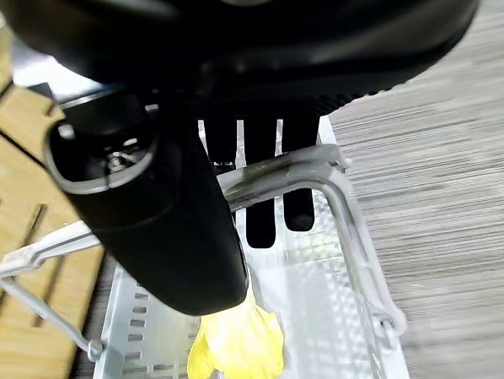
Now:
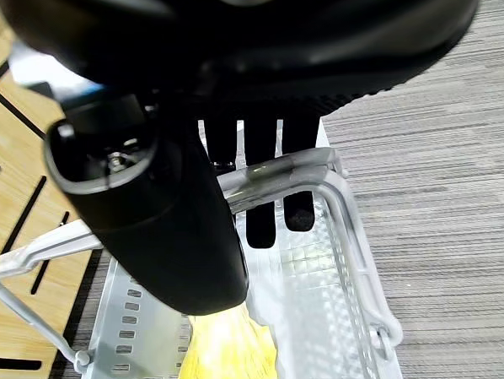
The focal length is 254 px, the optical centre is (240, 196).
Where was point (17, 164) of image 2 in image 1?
[16, 195]
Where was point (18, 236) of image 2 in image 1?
hidden
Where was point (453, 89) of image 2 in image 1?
[441, 86]
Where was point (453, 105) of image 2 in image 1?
[446, 103]
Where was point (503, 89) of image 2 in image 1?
[491, 84]
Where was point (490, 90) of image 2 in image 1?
[478, 85]
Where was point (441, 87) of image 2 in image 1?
[430, 85]
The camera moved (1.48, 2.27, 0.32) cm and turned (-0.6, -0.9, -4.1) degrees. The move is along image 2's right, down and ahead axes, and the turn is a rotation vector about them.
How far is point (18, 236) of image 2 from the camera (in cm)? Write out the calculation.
In image 1: hidden, so can't triangulate
Estimated depth ≈ 49.2 cm
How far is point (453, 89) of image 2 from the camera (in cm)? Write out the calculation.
In image 1: (441, 86)
Lens distortion: small
Corrected for the turn = (441, 86) rotated by (0.6, 0.9, 4.1) degrees = (456, 96)
Parallax in y = 96 − 89 = 7 px, too small to triangulate
Estimated depth ≈ 79.8 cm
